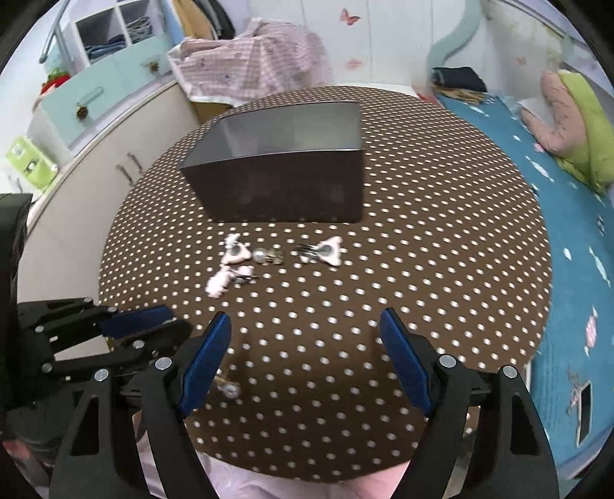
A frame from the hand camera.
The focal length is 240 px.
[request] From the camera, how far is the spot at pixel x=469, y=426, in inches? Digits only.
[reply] 3.5
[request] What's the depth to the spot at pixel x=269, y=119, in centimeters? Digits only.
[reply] 18.5
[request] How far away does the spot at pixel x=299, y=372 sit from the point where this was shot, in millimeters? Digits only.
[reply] 133
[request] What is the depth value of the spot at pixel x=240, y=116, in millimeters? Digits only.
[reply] 206
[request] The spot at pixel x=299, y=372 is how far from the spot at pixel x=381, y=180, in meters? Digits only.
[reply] 0.182
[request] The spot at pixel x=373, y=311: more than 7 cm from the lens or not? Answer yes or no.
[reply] yes
